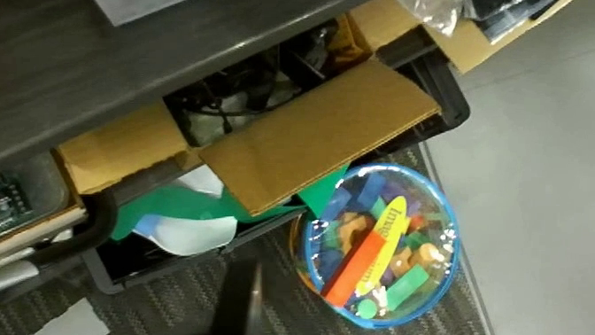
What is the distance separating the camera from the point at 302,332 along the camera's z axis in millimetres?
1568

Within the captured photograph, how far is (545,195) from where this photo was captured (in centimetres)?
195.4

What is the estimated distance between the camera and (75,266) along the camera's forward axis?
4.798 ft

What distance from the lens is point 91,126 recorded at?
12.95 inches

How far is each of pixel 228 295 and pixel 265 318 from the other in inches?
57.21

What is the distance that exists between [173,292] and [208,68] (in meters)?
1.24

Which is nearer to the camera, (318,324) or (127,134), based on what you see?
(127,134)

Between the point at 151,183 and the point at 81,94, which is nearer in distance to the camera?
the point at 81,94

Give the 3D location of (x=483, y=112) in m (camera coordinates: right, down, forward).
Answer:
(0.563, -0.163, 1.960)

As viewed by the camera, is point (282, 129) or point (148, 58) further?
point (282, 129)

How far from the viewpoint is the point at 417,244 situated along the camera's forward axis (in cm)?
135.8

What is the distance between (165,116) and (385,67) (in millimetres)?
220

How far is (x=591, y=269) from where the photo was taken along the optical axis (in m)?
1.95

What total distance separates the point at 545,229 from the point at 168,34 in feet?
5.95

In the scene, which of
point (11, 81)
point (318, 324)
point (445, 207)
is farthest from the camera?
point (318, 324)

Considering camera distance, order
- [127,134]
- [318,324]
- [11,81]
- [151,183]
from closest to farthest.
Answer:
[11,81] → [127,134] → [151,183] → [318,324]

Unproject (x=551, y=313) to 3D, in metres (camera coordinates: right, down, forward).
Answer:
(0.755, 0.434, 1.884)

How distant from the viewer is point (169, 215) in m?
1.01

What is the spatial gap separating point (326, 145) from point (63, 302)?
3.512 feet

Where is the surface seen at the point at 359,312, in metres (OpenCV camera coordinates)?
(0.129, 0.300, 1.321)

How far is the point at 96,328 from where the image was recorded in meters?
1.46

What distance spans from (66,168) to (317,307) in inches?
43.92

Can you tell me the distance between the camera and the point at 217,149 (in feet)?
2.03
